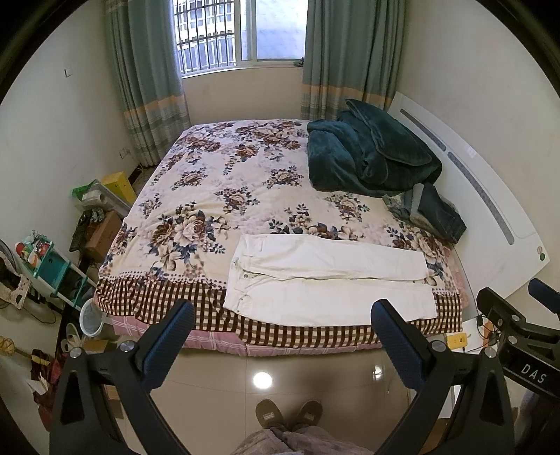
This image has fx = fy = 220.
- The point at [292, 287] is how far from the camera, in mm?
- approx. 744 mm
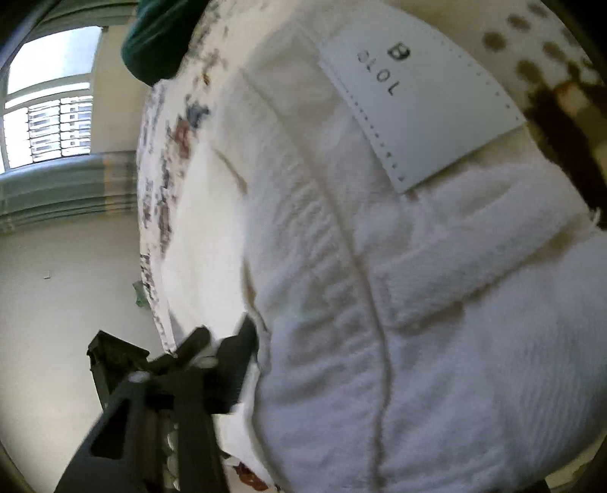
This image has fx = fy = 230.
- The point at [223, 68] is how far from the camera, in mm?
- approx. 282 mm
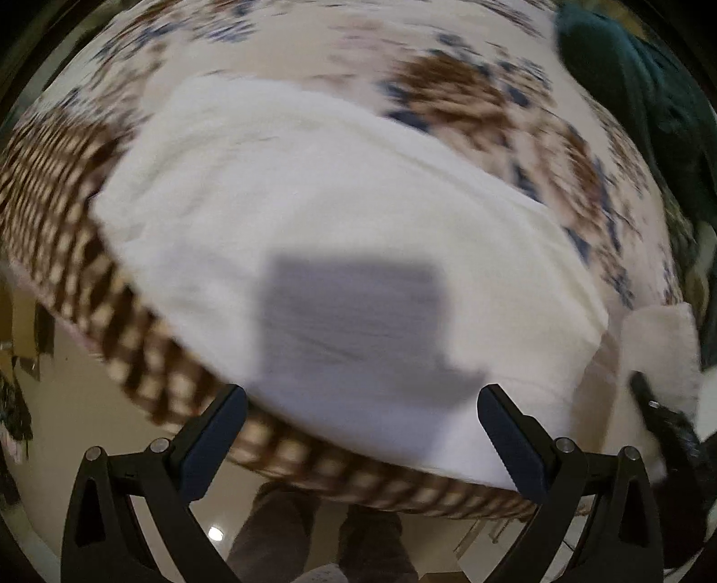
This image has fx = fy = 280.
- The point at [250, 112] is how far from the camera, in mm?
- approx. 205 mm
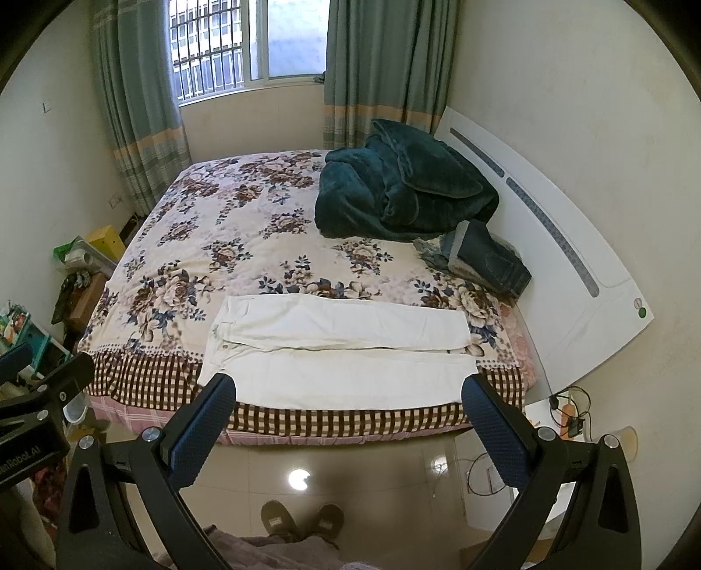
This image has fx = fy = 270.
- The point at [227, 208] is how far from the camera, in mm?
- approx. 1217 mm
